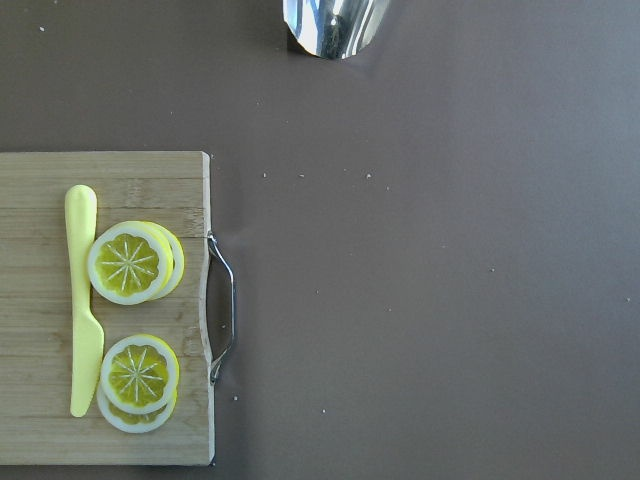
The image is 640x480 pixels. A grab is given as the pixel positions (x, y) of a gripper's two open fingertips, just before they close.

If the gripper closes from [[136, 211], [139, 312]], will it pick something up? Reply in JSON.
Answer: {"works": true}

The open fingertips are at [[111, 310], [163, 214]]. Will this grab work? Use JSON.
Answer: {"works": true}

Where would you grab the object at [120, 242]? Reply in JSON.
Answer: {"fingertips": [[126, 207], [148, 316]]}

